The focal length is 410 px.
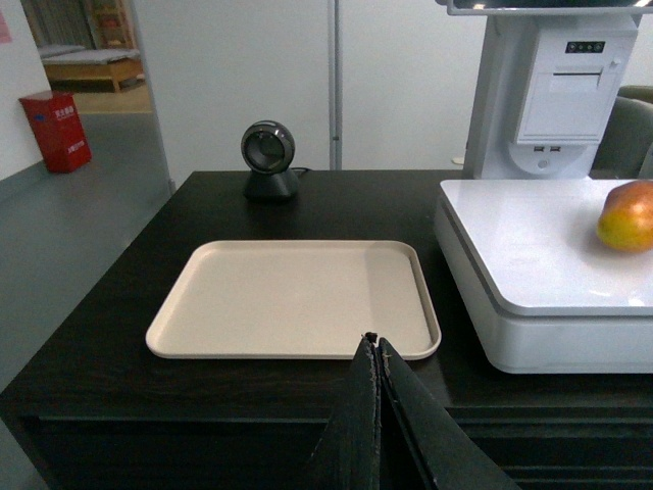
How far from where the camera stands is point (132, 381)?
0.383 meters

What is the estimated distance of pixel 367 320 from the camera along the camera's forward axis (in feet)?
1.476

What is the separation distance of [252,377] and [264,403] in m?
0.035

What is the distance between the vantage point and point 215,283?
0.514m

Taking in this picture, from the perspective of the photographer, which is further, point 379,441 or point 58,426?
point 58,426

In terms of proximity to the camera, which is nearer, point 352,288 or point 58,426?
point 58,426

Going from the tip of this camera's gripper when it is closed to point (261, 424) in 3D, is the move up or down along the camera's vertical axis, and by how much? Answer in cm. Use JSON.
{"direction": "down", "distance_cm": 12.8}

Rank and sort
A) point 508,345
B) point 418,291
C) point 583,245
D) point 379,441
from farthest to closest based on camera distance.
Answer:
point 418,291
point 583,245
point 508,345
point 379,441

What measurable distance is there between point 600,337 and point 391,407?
0.342 meters

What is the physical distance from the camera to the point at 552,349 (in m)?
0.349

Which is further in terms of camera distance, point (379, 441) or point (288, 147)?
point (288, 147)

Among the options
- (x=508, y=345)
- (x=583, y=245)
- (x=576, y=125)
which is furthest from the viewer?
(x=576, y=125)

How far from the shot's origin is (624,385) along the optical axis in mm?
370

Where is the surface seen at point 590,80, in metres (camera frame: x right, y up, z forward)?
(0.332, 0.229, 0.535)

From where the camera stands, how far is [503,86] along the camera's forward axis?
578 mm

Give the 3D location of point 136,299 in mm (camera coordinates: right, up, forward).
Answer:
(-241, -55, 490)

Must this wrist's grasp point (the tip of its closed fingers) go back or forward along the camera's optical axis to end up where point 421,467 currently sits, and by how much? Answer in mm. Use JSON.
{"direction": "back", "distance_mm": 36}

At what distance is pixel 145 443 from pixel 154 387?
0.056m

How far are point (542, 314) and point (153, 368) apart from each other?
359mm

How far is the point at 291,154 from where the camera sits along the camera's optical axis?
2.299 feet

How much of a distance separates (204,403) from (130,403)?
6.7cm

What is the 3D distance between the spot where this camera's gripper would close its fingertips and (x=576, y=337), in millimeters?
315

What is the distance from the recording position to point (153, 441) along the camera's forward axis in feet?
1.248

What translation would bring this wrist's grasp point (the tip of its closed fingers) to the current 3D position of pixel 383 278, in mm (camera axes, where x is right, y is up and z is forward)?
(49, -7, 417)

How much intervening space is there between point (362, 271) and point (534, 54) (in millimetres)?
353

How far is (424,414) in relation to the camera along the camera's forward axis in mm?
72

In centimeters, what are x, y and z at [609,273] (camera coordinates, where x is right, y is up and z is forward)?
(24.9, -1.7, 37.3)
